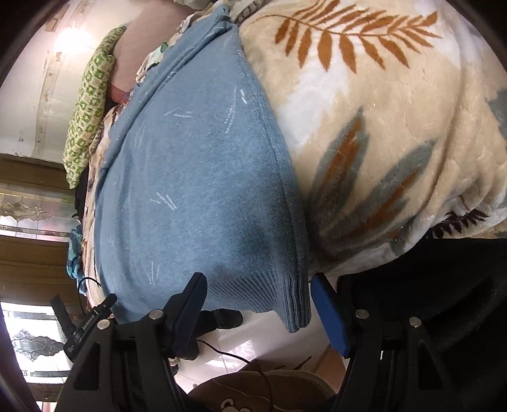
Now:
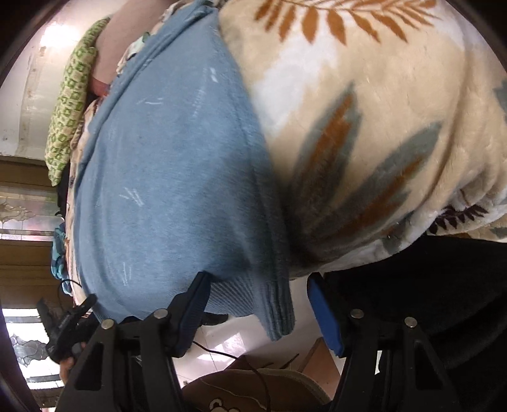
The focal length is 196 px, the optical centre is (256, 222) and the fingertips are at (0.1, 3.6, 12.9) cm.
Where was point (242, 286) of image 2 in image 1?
[265, 282]
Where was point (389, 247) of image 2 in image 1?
[395, 249]
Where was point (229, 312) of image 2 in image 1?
[251, 308]
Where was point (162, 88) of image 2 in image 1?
[191, 103]
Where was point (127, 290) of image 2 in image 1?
[153, 288]
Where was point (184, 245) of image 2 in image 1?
[217, 244]
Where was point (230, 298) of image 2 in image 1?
[253, 294]
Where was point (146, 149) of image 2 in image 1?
[178, 158]
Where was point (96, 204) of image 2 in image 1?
[123, 208]
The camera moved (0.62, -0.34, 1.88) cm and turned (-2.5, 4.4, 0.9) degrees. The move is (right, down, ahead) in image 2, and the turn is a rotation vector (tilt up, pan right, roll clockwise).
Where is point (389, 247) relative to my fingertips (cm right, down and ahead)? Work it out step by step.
In image 1: (395, 249)
Lens distortion: too large to triangulate
Depth ≈ 11.3 cm
Right of the camera ≈ 9.3 cm
Down from the camera ≈ 1.7 cm
From the fingertips = (right, down, depth) - fingertips = (9.3, 1.7, 11.3) - (0.1, 3.6, 12.9) = (9.2, -1.9, -1.6) cm
Between the fingers? no
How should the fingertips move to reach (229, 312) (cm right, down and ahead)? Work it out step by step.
In image 1: (251, 308)
Lens distortion: too large to triangulate
Depth ≈ 12.6 cm
Right of the camera ≈ -1.9 cm
Down from the camera ≈ 6.3 cm
From the fingertips = (right, down, depth) - fingertips = (-1.9, 6.3, 12.6) - (0.1, 3.6, 12.9) = (-2.0, 2.7, -0.3) cm
Between the fingers? no
